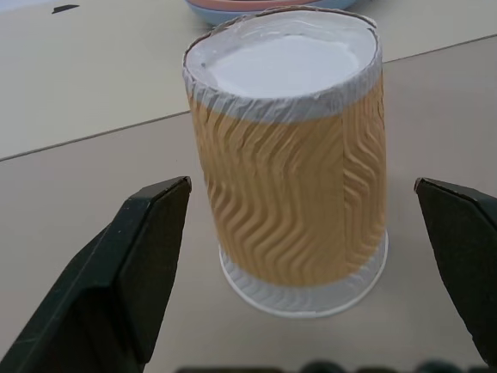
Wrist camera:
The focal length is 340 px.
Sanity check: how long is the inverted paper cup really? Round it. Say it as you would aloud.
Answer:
eleven centimetres
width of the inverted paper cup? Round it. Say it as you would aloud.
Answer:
six centimetres
